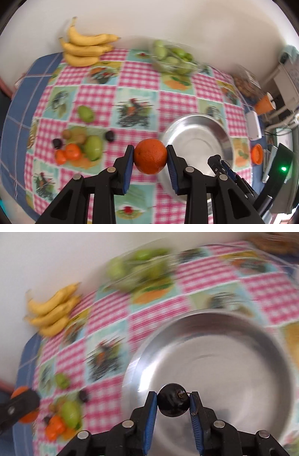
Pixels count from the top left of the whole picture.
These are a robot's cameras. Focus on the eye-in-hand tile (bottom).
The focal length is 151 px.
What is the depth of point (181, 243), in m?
0.350
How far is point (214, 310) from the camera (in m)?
0.214
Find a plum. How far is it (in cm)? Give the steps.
Pixel: (173, 403)
Edges: (166, 384), (179, 416)
Apparent span = √((179 − 166)² + (416 − 384)²) = 35 px
Real span ≈ 2.8 cm
Depth = focal length × real span ÷ apparent span = 151 × 2.8 ÷ 35 = 12.1 cm
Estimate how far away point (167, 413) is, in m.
0.117
